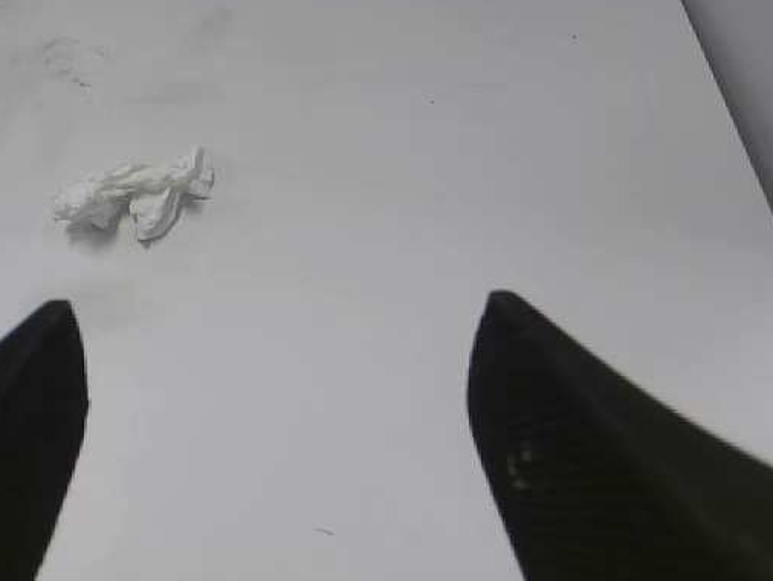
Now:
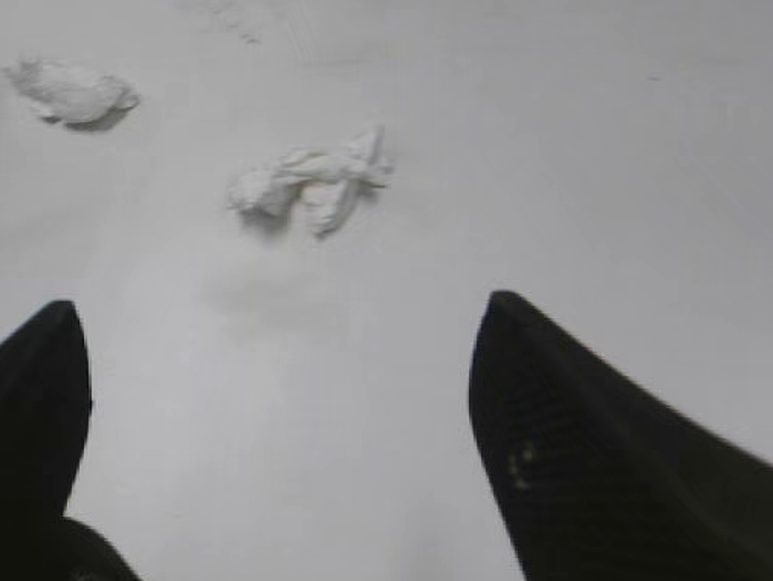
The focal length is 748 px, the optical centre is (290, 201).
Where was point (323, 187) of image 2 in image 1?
[148, 198]
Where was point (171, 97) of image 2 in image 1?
[1, 133]
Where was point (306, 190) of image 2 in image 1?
[132, 203]
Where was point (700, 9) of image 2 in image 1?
[470, 51]
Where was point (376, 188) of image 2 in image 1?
[198, 200]
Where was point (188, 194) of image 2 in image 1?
[16, 216]
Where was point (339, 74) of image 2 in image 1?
[165, 108]
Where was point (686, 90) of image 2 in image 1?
[462, 111]
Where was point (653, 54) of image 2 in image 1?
[434, 84]
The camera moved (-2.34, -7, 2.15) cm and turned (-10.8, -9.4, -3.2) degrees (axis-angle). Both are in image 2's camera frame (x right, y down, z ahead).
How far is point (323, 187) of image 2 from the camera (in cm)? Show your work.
Same point in image 1: (148, 198)
Lens distortion: small
Corrected for the turn = (148, 198) rotated by (10.8, 9.4, 3.2) degrees = (276, 52)
Shift in y = 52 - 187 = -135 px
Pixels from centre = 52 - 201 = -149 px
Depth = (focal length * move down - pixels from centre * move ahead) / shift = (748 * (-7) - (-149) * 2.15) / (-135) = (-5236 - (-320.35)) / (-135) = -4915.65 / (-135) = 36.4 cm
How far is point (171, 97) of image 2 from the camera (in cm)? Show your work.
Same point in image 1: (1, 133)
Lens distortion: small
Corrected for the turn = (1, 133) rotated by (10.8, 9.4, 3.2) degrees = (135, -19)
Shift in y = -19 - 97 = -116 px
Pixels from centre = -19 - 201 = -220 px
Depth = (focal length * move down - pixels from centre * move ahead) / shift = (748 * (-7) - (-220) * 2.15) / (-116) = (-5236 - (-473)) / (-116) = -4763 / (-116) = 41.1 cm
